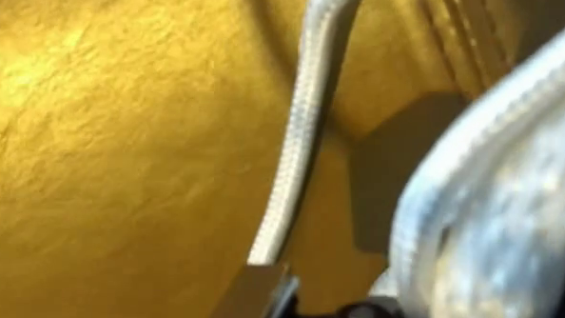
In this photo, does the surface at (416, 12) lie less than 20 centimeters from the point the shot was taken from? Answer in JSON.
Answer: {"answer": true}
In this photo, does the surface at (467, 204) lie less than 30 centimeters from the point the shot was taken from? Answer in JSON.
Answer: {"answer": true}
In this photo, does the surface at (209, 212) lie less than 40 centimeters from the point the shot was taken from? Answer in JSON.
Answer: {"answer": true}
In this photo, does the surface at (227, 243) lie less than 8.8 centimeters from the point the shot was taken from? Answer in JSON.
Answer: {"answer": false}
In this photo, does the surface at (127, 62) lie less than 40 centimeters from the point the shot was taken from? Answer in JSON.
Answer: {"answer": true}
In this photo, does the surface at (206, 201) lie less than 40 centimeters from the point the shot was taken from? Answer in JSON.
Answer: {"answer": true}
